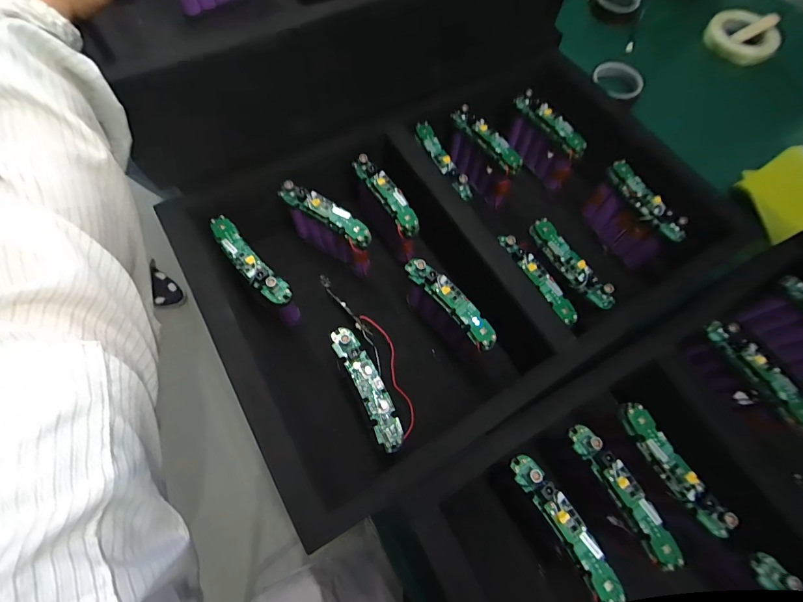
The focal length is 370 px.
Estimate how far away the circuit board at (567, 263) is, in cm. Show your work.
Opposite edges: (532, 225), (612, 307)
Real size: about 12.4 cm
Size in the image = sqrt((612 - 532)^2 + (307 - 225)^2) = 115 px
Distance from the camera = focal length * real size / size in the image = 370 * 12.4 / 115 = 39.9 cm
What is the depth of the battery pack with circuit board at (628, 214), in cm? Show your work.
Opposite edges: (606, 169), (682, 241)
Real size: about 13.0 cm
Size in the image = sqrt((682 - 606)^2 + (241 - 169)^2) = 105 px
Distance from the camera = focal length * real size / size in the image = 370 * 13.0 / 105 = 45.8 cm
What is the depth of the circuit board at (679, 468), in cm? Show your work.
Opposite edges: (620, 406), (730, 535)
Real size: about 14.7 cm
Size in the image = sqrt((730 - 620)^2 + (535 - 406)^2) = 170 px
Distance from the camera = focal length * real size / size in the image = 370 * 14.7 / 170 = 32.0 cm
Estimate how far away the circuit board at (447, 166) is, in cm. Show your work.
Opposite edges: (417, 123), (471, 199)
Real size: about 11.1 cm
Size in the image = sqrt((471 - 417)^2 + (199 - 123)^2) = 93 px
Distance from the camera = focal length * real size / size in the image = 370 * 11.1 / 93 = 44.2 cm
